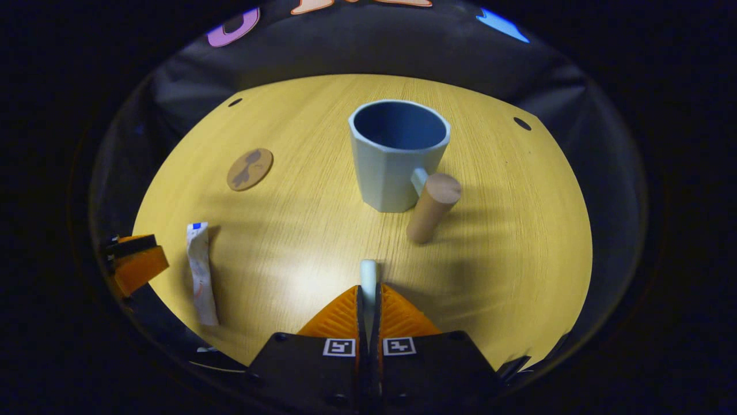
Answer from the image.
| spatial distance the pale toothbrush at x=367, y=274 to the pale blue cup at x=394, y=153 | 10.2 cm. |
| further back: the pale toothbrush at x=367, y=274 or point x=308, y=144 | Point x=308, y=144. |
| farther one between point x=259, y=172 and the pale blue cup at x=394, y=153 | Point x=259, y=172. |
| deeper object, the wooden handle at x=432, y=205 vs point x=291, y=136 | Point x=291, y=136. |
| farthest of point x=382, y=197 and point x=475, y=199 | Point x=475, y=199. |
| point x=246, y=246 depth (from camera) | 17.0 cm. |
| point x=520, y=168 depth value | 20.7 cm. |
